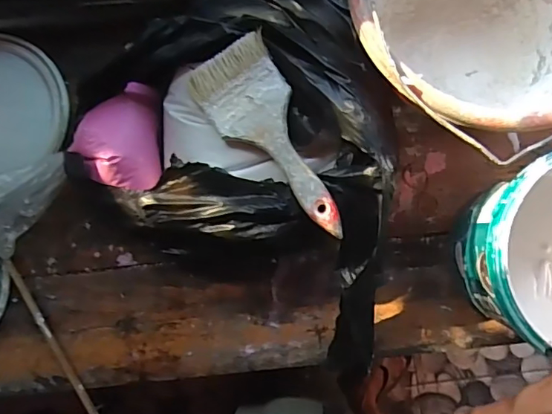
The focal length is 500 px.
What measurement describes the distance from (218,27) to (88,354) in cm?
35.9

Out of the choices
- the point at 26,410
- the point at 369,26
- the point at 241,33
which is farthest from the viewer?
the point at 26,410

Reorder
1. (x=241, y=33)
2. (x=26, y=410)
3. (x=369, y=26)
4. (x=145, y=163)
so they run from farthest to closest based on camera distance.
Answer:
(x=26, y=410)
(x=145, y=163)
(x=241, y=33)
(x=369, y=26)

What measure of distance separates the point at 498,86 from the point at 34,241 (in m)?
0.52

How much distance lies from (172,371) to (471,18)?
0.50 metres

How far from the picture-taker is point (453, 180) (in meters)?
0.53

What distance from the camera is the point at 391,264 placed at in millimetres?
520

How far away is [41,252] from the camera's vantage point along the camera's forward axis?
0.54 metres

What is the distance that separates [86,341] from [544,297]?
1.495ft

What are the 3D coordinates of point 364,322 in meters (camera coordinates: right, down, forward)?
(0.085, 0.110, 0.482)

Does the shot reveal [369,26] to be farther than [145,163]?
No

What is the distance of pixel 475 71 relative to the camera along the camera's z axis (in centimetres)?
53.1

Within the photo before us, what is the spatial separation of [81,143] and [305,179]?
21.9 centimetres

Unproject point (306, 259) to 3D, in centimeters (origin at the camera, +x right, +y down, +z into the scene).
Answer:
(3.2, 5.4, 52.5)

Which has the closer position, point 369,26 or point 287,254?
point 369,26

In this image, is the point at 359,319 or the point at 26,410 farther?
the point at 26,410

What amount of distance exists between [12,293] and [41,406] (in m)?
0.86

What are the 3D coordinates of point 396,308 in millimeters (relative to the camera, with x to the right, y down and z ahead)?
(125, 105, 517)

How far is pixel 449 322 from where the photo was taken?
516 mm

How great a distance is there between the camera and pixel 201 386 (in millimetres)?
1197

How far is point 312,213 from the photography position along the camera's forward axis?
0.43m

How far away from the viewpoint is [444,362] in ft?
4.05

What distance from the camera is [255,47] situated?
438mm
